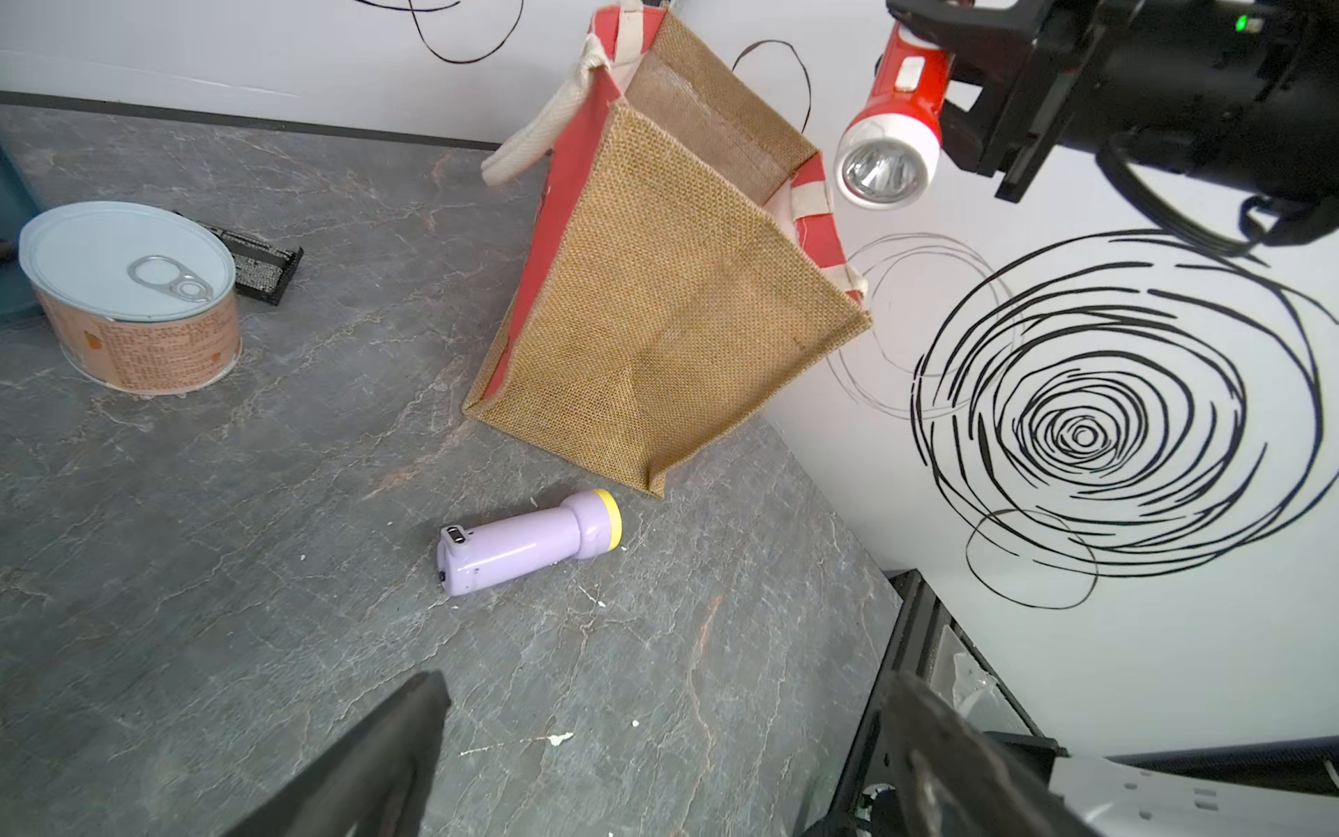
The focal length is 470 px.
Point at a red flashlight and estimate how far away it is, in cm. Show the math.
Position in the image: (896, 116)
Edges: (864, 108), (941, 144)
Apparent size = √((941 - 864)² + (144 - 108)²) = 85 px
Actual size ≈ 3.6 cm
Distance = focal length × actual size / apparent size = 470 × 3.6 / 85 = 19.9 cm
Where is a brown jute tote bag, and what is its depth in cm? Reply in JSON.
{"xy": [674, 326], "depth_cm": 33.1}
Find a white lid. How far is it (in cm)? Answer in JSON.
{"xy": [130, 289], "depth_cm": 23.5}
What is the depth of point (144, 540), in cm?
23.7
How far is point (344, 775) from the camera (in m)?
0.067
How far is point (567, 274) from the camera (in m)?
0.286
